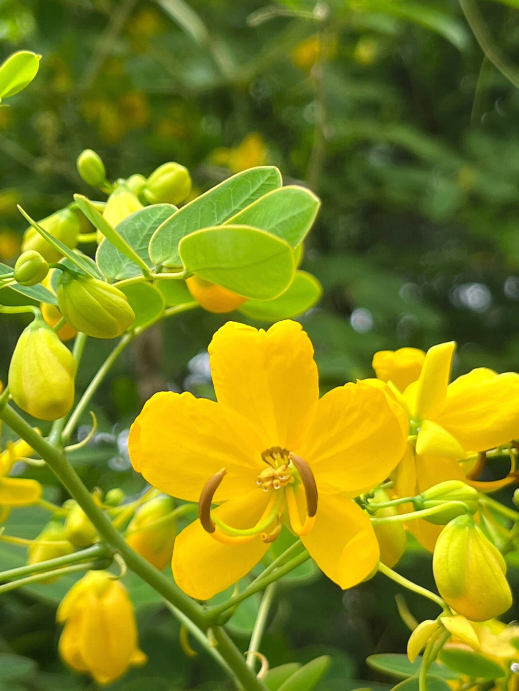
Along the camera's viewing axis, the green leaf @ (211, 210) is 0.148 m out.
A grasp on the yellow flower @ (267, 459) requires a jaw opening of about 0.036 m.
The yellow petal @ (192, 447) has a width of 0.013 m.
